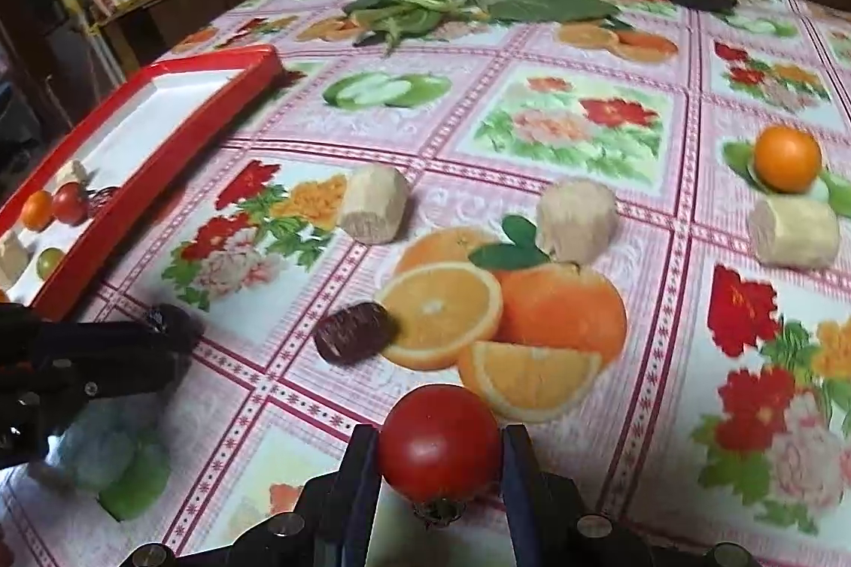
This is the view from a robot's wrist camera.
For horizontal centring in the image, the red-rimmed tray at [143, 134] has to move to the right.
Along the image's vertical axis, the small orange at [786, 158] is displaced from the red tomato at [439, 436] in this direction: up.
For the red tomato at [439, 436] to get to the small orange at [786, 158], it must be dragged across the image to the right.
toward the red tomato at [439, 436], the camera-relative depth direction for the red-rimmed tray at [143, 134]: closer
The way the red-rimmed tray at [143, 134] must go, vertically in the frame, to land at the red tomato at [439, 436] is down.
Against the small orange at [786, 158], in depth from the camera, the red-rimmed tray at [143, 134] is farther.
